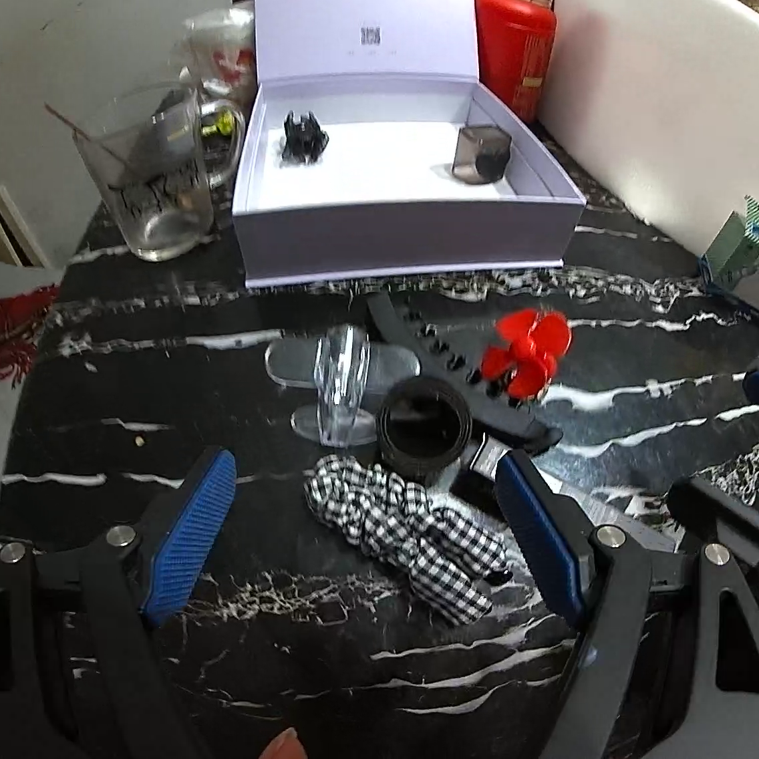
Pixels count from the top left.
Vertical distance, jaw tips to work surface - 2.6 inches
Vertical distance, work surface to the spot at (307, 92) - 1.8 inches
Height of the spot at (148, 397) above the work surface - 0.0 inches
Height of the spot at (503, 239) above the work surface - 1.0 inches
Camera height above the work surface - 7.6 inches
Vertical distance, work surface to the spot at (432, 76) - 2.4 inches
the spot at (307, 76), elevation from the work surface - 2.5 inches
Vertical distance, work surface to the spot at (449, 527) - 0.9 inches
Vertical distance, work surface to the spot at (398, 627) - 0.0 inches
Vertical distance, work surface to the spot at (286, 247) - 1.2 inches
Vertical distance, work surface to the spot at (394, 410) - 1.3 inches
